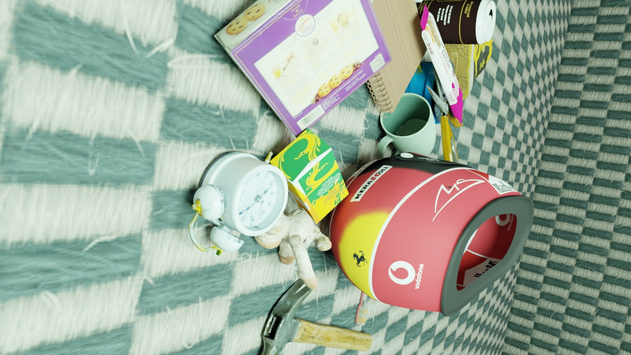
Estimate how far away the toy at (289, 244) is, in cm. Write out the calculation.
Endpoints: (254, 236), (315, 289)
Real size ≈ 9.4 cm
Size in pixels = sqrt((315 - 254)^2 + (289 - 236)^2) = 81 px
Focal length ≈ 450 px
Distance from the camera = focal length * real size / size in pixels = 450 * 9.4 / 81 = 52.2 cm
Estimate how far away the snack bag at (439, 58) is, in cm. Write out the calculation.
Endpoints: (423, 11), (462, 115)
Real size ≈ 18.4 cm
Size in pixels = sqrt((462 - 423)^2 + (115 - 11)^2) = 111 px
Distance from the camera = focal length * real size / size in pixels = 450 * 18.4 / 111 = 74.6 cm
